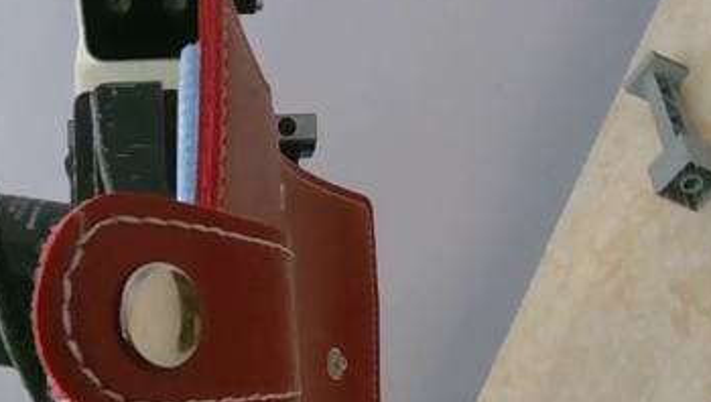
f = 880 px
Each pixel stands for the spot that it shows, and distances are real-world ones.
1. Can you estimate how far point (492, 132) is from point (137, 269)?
Close to 0.728m.
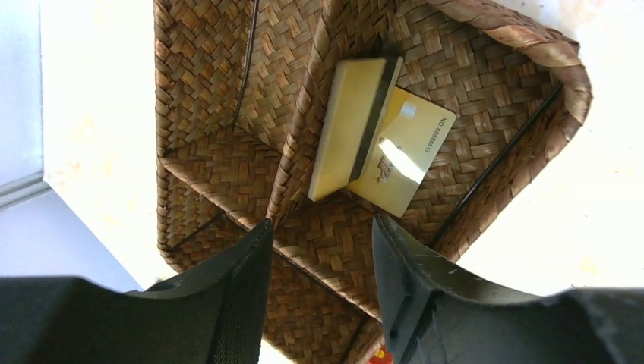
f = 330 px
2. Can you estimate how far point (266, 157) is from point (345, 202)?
Close to 0.072m.
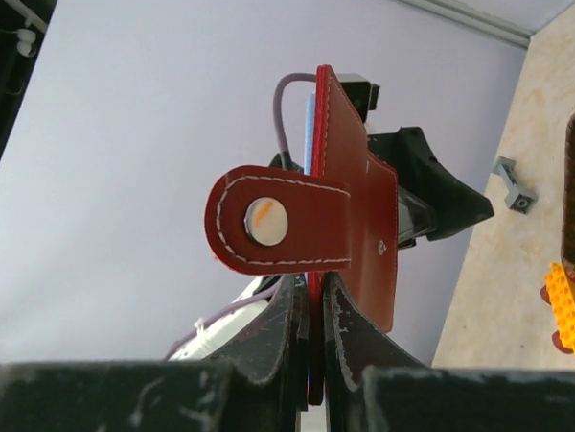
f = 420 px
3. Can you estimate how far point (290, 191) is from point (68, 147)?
Close to 0.878m.
